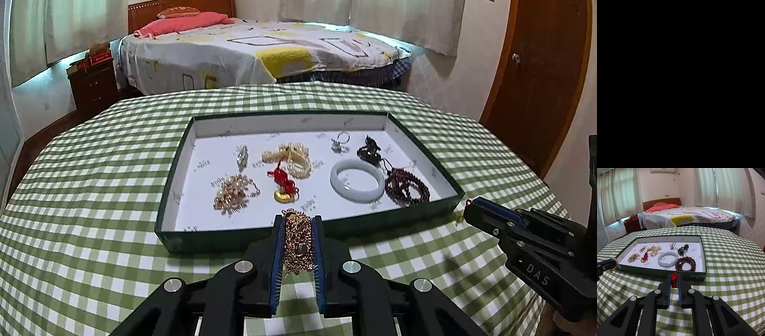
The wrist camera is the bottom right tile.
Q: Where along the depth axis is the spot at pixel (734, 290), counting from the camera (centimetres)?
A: 14.6
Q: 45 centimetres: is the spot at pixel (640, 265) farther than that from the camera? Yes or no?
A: no
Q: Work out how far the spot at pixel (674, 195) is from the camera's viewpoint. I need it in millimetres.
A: 2373
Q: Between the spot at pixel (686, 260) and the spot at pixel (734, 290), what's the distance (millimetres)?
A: 167
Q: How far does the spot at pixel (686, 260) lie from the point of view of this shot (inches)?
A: 9.6
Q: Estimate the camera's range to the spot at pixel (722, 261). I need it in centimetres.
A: 24.0
